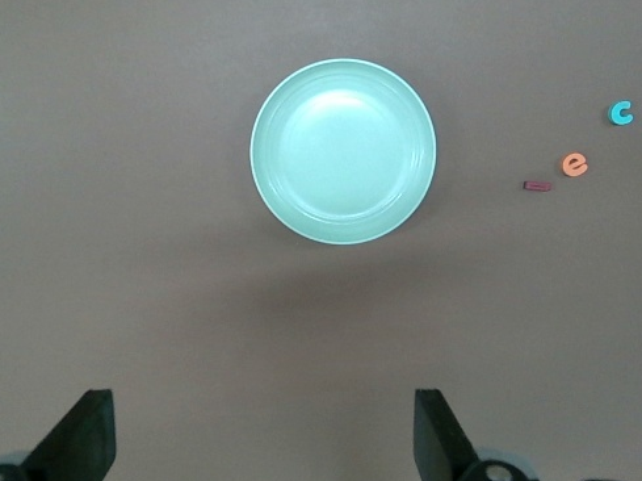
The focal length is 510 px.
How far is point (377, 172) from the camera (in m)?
0.56
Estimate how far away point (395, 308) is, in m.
0.60
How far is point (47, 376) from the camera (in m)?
0.64
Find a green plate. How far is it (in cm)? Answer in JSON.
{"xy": [344, 142], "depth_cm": 55.7}
